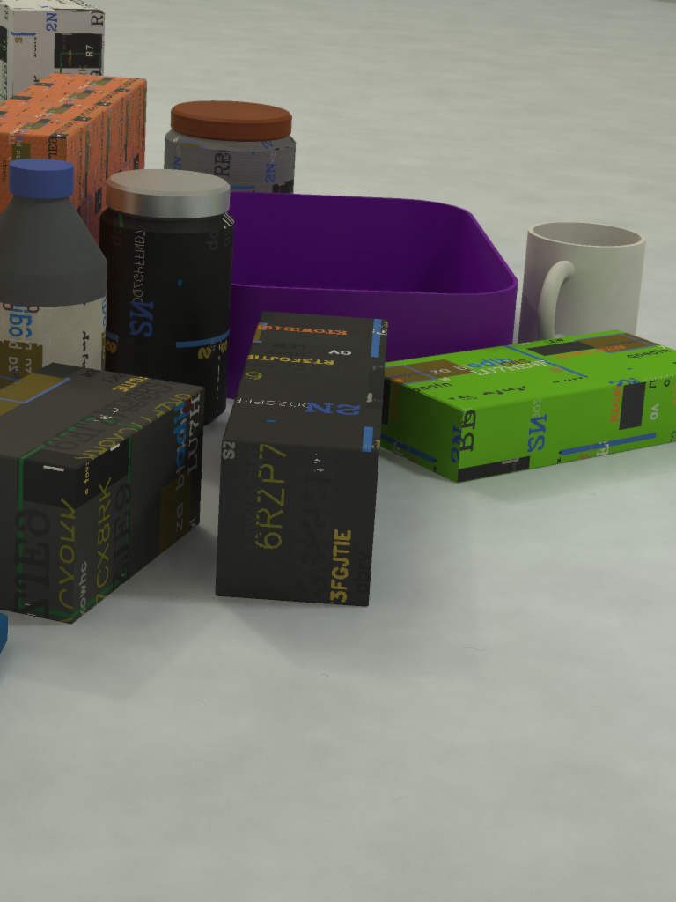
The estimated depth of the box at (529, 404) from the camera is 100.5 centimeters.
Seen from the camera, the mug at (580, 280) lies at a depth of 117.2 centimeters.
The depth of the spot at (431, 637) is 81.1 centimeters.
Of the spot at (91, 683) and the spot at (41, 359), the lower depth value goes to the spot at (91, 683).
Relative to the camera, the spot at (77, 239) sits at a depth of 93.2 centimeters.
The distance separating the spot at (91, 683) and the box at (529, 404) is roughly 33.5 centimeters.
